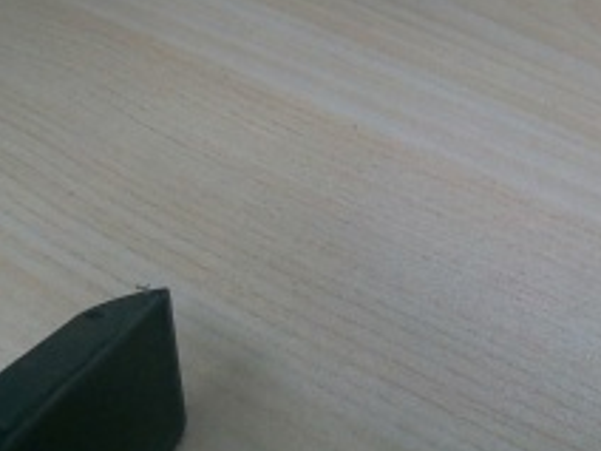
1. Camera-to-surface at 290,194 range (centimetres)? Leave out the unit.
12.3
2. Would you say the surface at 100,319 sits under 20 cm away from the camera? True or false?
true
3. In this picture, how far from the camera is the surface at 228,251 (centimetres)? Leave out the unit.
11.9
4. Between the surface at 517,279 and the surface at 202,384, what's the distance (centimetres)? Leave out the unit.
5.8
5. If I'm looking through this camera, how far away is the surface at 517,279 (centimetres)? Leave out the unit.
10.7
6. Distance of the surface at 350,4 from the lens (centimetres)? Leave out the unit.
15.0
